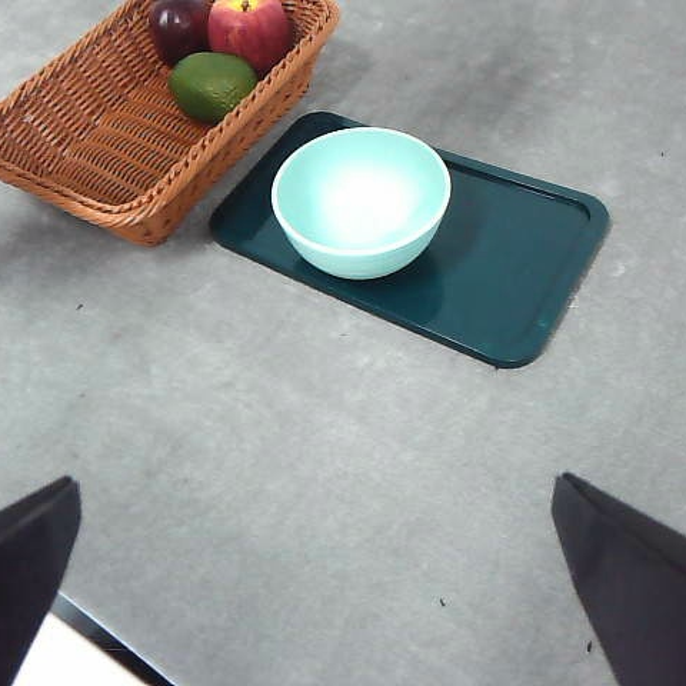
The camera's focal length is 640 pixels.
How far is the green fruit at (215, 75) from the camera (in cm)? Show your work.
Actual size ≈ 6.1 cm
Opposite edges: (182, 109), (235, 55)
Apparent size = sqrt((235 - 182)^2 + (109 - 55)^2) = 76 px
Distance from the camera = focal length * actual size / apparent size = 640 * 6.1 / 76 = 51.4 cm
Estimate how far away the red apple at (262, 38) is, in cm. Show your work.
Actual size ≈ 6.9 cm
Opposite edges: (209, 38), (292, 38)
Apparent size = 292 - 209 = 83 px
Distance from the camera = focal length * actual size / apparent size = 640 * 6.9 / 83 = 53.2 cm
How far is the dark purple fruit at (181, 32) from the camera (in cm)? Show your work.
Actual size ≈ 4.9 cm
Opposite edges: (152, 32), (206, 32)
Apparent size = 206 - 152 = 54 px
Distance from the camera = focal length * actual size / apparent size = 640 * 4.9 / 54 = 58.1 cm
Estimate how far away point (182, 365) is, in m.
0.439
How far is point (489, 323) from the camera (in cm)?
42.8
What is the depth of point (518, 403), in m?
0.399
